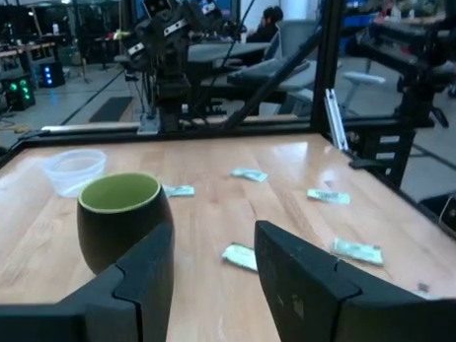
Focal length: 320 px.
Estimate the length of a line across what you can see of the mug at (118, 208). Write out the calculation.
Physical size ≈ 10.3 cm
Opposite edges: (78, 241), (156, 178)
Size in the image = √((156 - 78)² + (241 - 178)²) = 100 px
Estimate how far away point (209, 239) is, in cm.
42.1
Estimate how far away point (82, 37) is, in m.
4.652
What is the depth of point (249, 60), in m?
1.367
